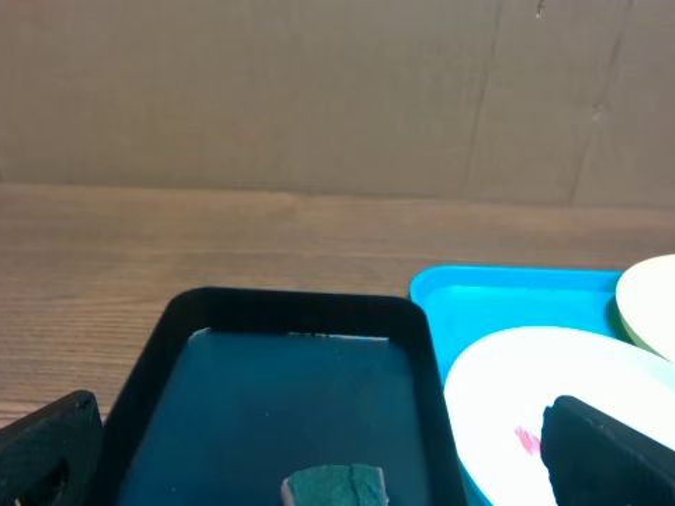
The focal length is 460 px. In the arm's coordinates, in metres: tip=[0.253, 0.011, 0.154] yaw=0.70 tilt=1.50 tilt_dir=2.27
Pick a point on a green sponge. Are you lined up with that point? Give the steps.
Green sponge: at (326, 485)
Going straight down, the gripper lands: below the picture
Error right in the picture ≈ 0.008 m
Error up in the picture ≈ 0.073 m
Picture right, in the arm's axes = (cos(yaw), sin(yaw)) = (cos(0.70), sin(0.70)) = (0.765, 0.644)
Picture up, in the arm's axes = (-sin(yaw), cos(yaw)) = (-0.644, 0.765)
Move = error right × picture right + error up × picture up = 0.008 × (0.765, 0.644) + 0.073 × (-0.644, 0.765) = (-0.041, 0.061) m
Target = tip + move = (0.253, 0.011) + (-0.041, 0.061) = (0.212, 0.072) m
Length of the move = √((-0.041)² + 0.061²) = 0.073 m
Lined up (within 0.02 m)? 0.073 ≥ 0.02, so no
